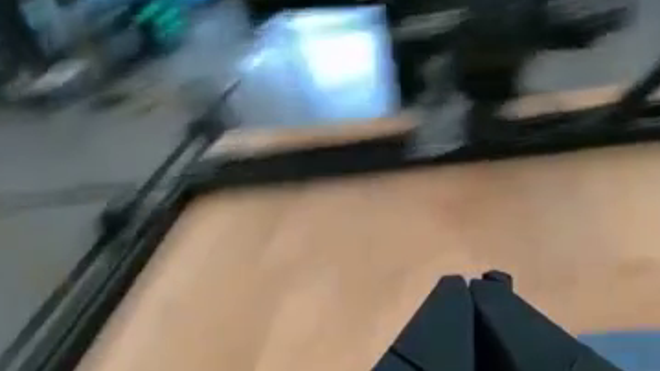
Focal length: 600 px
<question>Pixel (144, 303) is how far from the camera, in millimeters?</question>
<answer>634 mm</answer>
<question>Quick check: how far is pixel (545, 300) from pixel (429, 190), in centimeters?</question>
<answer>25.0 cm</answer>
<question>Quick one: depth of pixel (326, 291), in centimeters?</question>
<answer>57.1 cm</answer>
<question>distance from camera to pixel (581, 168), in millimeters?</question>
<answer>659 mm</answer>
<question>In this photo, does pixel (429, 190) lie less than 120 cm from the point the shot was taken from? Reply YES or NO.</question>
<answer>YES</answer>
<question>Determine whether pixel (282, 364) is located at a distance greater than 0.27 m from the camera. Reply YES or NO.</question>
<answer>YES</answer>
